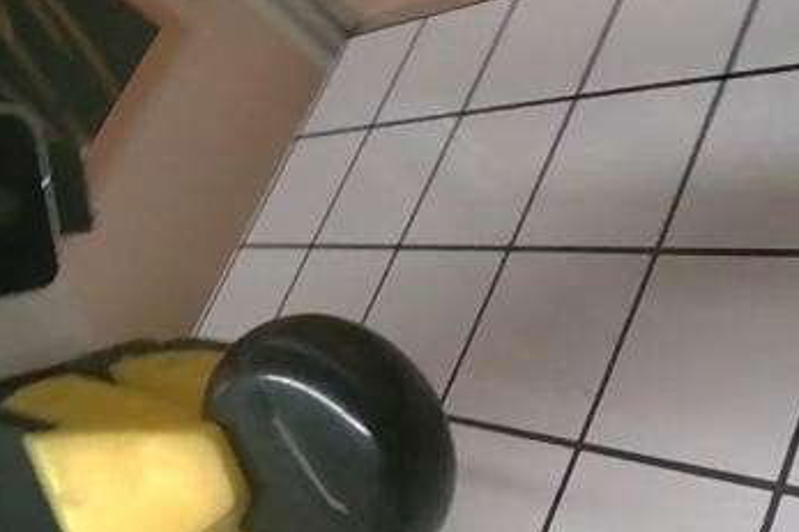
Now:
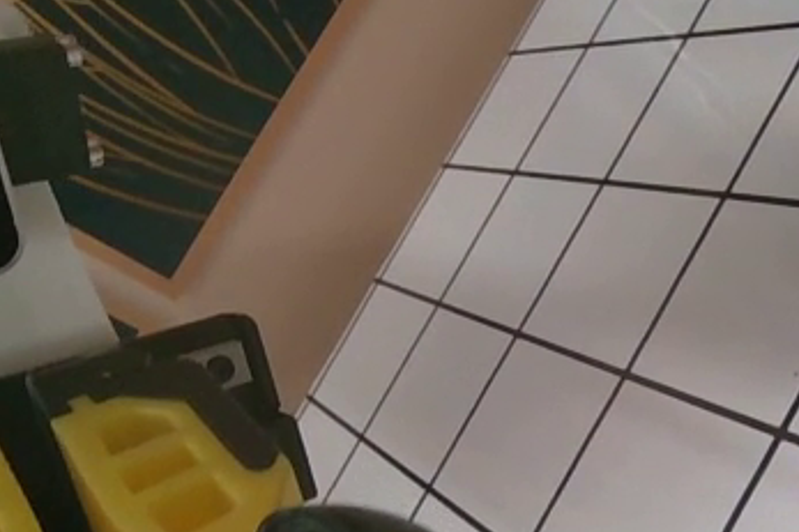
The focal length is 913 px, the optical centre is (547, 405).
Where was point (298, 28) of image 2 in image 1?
[80, 118]
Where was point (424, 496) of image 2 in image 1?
out of view
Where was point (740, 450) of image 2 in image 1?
[545, 466]
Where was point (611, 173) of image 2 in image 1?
[404, 239]
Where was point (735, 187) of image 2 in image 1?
[517, 241]
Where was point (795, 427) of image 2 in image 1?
[590, 438]
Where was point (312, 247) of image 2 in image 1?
[107, 334]
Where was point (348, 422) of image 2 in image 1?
hidden
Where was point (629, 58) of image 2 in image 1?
[410, 136]
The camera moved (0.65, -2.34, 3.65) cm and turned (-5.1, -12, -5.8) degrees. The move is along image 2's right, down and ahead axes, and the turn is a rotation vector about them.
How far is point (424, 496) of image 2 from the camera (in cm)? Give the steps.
Same point in image 1: out of view, so can't triangulate
Estimated depth ≈ 51.0 cm
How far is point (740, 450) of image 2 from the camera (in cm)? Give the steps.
Same point in image 1: (545, 466)
Lens distortion: small
Without the rotation = (545, 466) rotated by (5.1, 12, 5.8) degrees = (736, 394)
Parallax in y = 394 - 450 = -56 px
Pixels from centre = 394 - 405 = -11 px
Depth = (focal length · move down - pixels from centre · move ahead) / parallax = (913 · (-2.34) - (-11) · 3.65) / (-56) = (-2136.42 - (-40.15)) / (-56) = -2096.27 / (-56) = 37.4 cm
